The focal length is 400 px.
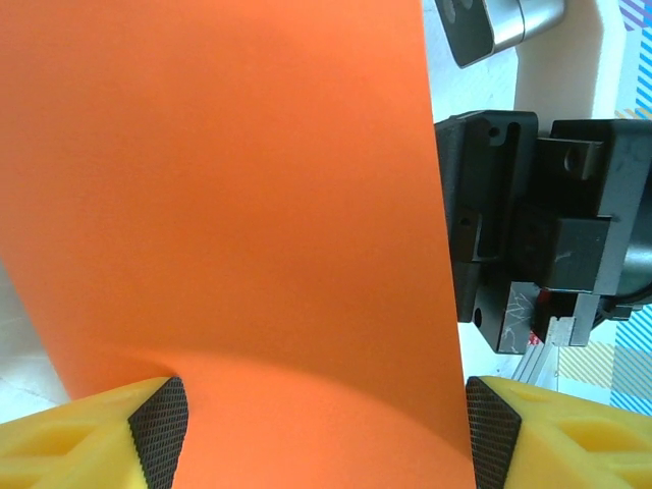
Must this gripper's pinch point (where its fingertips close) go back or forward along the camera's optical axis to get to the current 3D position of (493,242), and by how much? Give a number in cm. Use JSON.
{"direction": "forward", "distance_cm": 2.5}

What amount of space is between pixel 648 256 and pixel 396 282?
86 millimetres

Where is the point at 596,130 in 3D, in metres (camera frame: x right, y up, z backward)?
(0.066, 0.028, -0.095)

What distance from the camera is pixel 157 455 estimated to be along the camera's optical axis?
78 millimetres

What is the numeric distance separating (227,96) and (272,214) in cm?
2.4

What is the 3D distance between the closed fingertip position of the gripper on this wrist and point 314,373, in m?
0.006

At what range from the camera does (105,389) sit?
9.7 centimetres

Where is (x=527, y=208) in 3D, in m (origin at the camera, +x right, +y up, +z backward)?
(0.056, 0.010, -0.107)

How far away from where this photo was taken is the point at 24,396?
0.101 meters

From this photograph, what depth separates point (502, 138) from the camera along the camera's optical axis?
4.23 inches

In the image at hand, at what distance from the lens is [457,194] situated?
0.375 ft

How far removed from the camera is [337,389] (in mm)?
94

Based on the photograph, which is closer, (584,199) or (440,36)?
(584,199)

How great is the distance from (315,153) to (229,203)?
20mm

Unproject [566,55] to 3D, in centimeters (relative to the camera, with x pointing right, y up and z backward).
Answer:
(7.1, 5.5, -11.4)

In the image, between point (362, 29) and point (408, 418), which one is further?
point (408, 418)

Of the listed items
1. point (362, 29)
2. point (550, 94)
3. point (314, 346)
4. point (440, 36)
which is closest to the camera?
point (362, 29)

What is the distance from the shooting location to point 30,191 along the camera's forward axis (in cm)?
8.4

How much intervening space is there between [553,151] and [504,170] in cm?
1.3

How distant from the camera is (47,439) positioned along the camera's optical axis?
0.068 meters

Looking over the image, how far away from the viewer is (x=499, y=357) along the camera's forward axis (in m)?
0.409

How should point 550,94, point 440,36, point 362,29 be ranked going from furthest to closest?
point 440,36, point 550,94, point 362,29

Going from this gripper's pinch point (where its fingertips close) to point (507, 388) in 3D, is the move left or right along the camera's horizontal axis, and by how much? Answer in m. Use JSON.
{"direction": "right", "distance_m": 0.037}

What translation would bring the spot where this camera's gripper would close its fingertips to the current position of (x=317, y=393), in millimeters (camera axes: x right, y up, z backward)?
(-1, 0, -2)

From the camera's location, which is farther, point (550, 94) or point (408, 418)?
point (550, 94)
